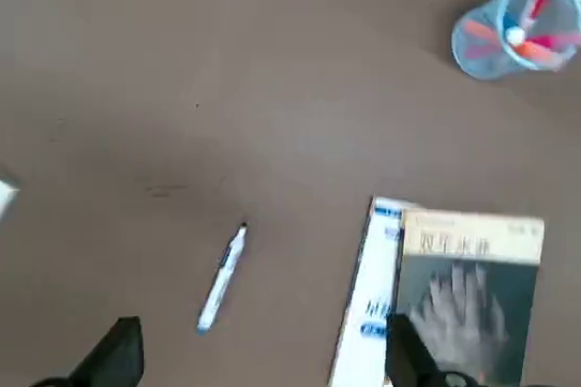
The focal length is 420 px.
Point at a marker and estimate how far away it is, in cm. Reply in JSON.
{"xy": [236, 246], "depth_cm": 48.0}
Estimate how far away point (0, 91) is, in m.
0.456
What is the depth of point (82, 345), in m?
0.478
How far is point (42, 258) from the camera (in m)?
0.469
